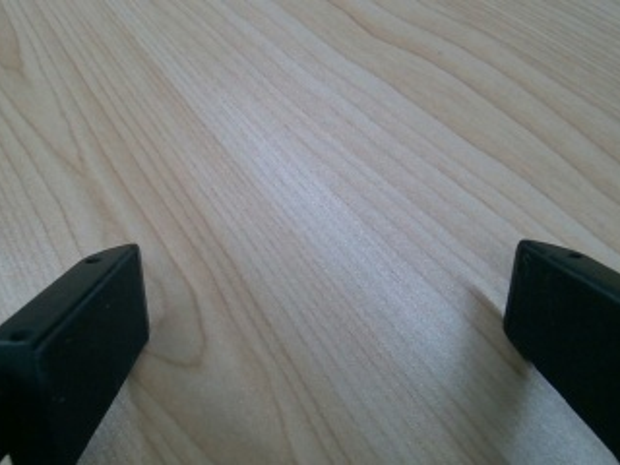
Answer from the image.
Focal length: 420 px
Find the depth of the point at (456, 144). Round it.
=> 13 cm
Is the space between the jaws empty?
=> Yes, it's empty.
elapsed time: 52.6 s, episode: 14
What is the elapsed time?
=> 52.6 s
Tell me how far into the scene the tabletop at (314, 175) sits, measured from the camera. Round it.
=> 12 cm
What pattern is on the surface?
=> The surface has a light wood grain pattern with curving lines.
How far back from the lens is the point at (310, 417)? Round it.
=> 9 cm
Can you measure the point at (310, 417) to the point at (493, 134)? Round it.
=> 10 cm
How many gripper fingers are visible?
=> Two gripper fingers are visible.
